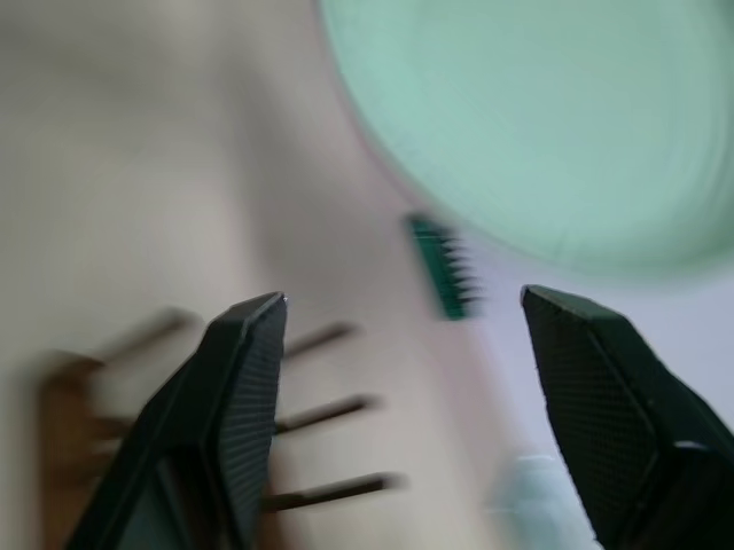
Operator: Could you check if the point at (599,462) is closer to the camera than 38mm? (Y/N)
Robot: N
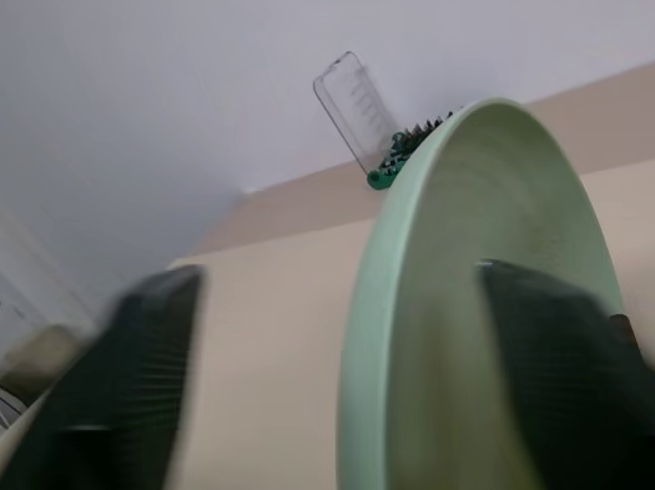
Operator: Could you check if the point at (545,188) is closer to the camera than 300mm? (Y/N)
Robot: Y
